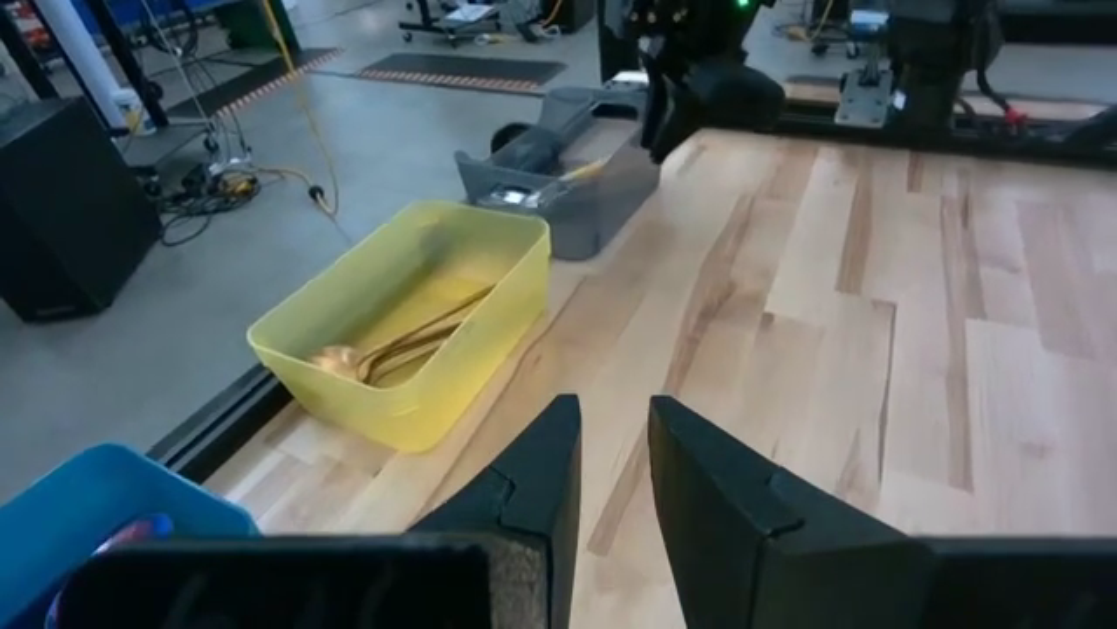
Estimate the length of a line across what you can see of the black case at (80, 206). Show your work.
Real span ~ 75.9 cm
Edges: (80, 100), (80, 315)
Apparent span = 315 - 100 = 215 px
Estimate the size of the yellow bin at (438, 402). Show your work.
Real span ~ 20.1 cm
Edges: (313, 415), (523, 215)
Apparent span = sqrt((523 - 313)**2 + (415 - 215)**2) = 290 px
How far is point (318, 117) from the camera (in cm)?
327.1
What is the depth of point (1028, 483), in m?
0.30
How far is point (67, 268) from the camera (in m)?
1.81
